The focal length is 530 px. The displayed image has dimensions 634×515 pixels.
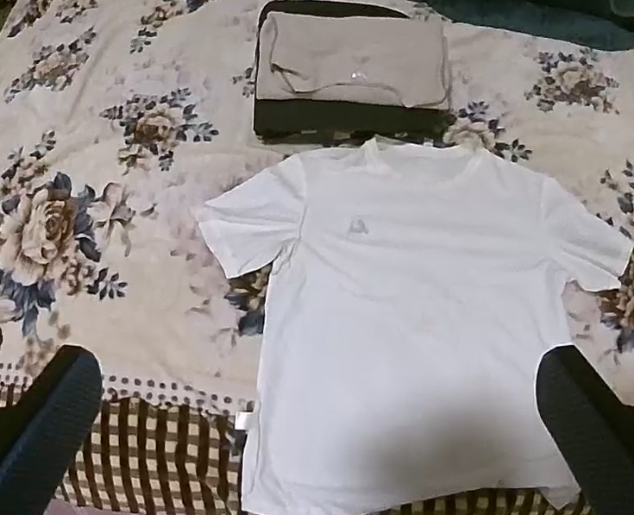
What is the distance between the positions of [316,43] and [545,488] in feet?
2.360

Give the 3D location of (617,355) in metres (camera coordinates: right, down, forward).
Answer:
(0.431, 0.156, 0.667)

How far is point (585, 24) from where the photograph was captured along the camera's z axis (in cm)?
94.0

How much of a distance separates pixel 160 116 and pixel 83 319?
0.402 metres

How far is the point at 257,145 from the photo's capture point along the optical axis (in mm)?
870

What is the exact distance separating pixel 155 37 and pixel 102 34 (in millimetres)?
138

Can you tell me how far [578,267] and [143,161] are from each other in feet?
2.390

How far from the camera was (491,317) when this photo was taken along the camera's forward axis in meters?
0.701

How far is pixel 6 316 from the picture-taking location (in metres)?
0.723

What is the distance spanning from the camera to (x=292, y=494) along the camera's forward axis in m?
0.611

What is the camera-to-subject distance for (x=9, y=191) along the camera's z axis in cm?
83.3

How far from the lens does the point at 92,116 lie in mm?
909

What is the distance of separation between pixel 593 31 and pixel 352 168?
642 millimetres

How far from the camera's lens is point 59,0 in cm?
110.7

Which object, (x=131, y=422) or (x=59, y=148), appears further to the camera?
(x=59, y=148)

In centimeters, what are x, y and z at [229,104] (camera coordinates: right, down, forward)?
(-16.0, -27.3, 91.2)

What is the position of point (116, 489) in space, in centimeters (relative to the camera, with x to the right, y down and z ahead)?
(-26.1, 31.4, 61.3)

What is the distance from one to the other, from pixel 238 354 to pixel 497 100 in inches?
25.55

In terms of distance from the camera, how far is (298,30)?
76.7cm

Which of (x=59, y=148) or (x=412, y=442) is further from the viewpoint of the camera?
(x=59, y=148)

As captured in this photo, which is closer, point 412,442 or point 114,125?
point 412,442
